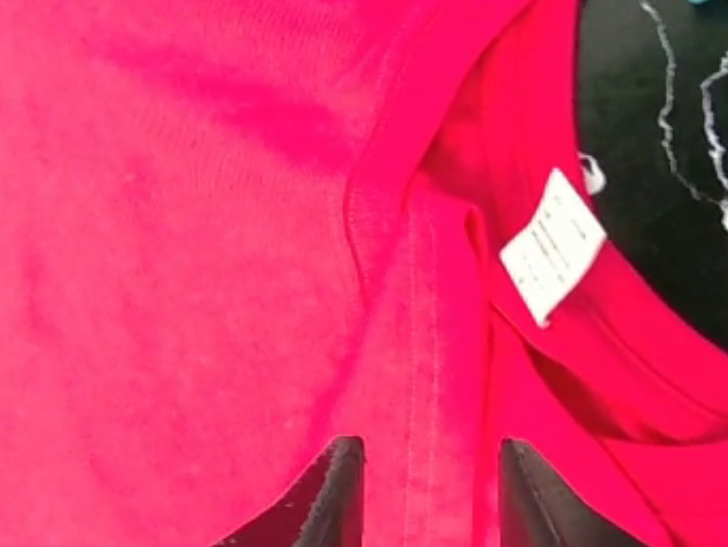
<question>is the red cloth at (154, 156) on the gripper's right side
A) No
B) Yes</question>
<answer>A) No</answer>
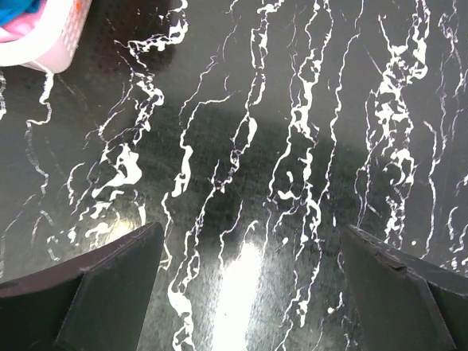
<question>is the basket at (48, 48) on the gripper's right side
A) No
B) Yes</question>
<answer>A) No</answer>
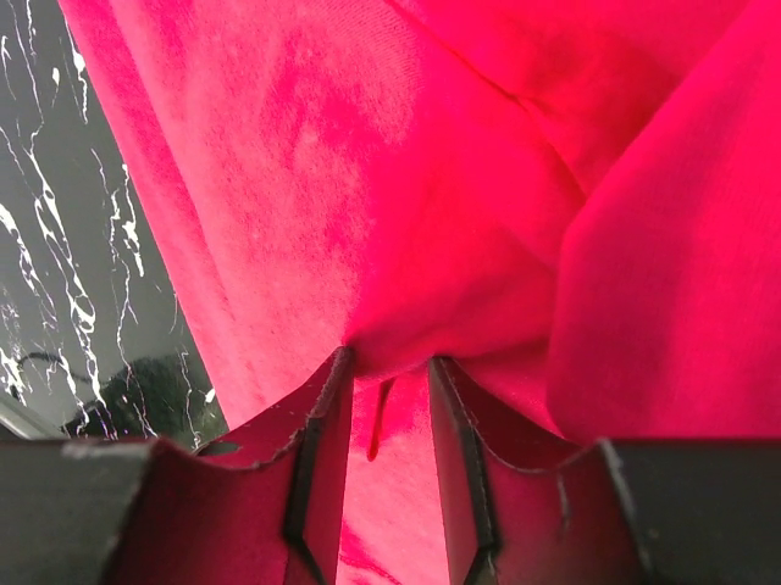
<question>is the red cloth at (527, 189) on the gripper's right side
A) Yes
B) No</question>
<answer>A) Yes</answer>
